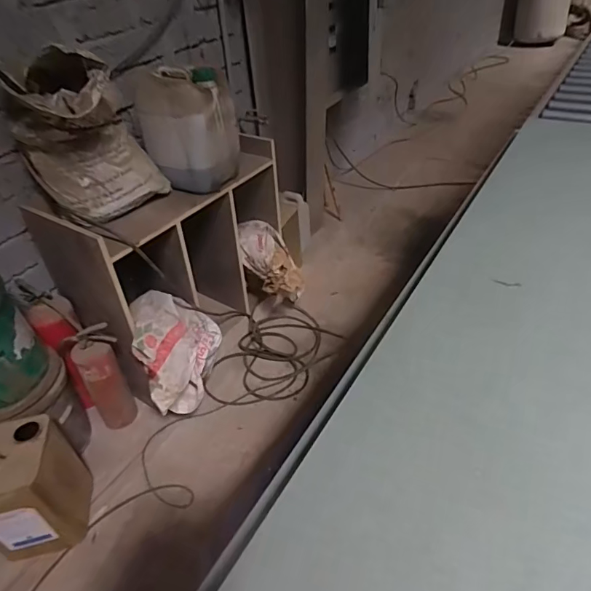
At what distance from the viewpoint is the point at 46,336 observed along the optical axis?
4.856 feet

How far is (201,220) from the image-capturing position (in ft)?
5.433

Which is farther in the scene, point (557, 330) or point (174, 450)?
point (174, 450)

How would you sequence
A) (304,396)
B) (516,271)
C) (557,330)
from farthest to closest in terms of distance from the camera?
(304,396)
(516,271)
(557,330)

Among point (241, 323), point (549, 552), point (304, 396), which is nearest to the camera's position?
point (549, 552)

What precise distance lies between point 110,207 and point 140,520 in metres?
1.023

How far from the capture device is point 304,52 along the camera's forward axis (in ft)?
7.230

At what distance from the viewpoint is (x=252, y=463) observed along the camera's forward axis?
66.16 inches

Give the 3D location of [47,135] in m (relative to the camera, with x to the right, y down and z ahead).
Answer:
(-0.740, -0.479, 1.363)

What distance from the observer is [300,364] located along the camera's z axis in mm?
2025

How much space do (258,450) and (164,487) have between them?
353mm

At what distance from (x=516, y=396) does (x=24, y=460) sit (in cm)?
127.8

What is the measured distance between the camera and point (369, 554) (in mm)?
582

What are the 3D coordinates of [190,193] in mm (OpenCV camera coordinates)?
(-384, -373, 1666)

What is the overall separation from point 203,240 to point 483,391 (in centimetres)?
120.6

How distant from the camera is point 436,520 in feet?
2.004

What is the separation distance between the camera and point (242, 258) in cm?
192.1

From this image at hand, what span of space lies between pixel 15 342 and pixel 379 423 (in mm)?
1127

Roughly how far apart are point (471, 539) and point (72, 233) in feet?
4.419

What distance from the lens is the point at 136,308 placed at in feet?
5.432

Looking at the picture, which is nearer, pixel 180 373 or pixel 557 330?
pixel 557 330

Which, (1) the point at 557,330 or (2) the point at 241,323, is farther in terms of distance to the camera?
(2) the point at 241,323

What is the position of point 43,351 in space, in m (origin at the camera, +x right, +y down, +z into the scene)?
(-0.802, 0.177, 1.452)
